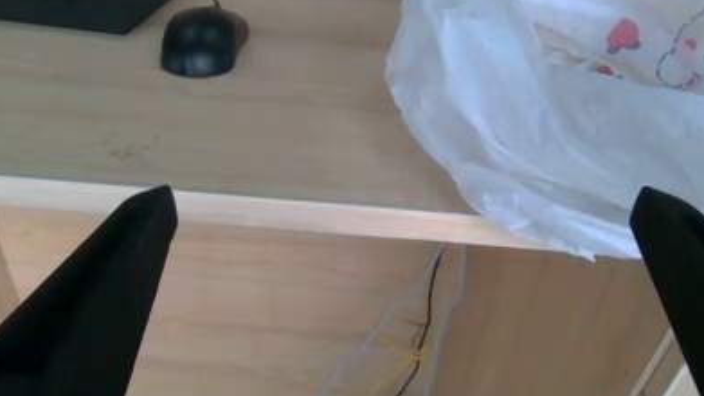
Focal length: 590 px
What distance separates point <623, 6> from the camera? 480 mm
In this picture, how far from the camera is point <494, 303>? 771 mm
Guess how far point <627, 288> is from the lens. 457 mm
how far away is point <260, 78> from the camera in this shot 444 mm
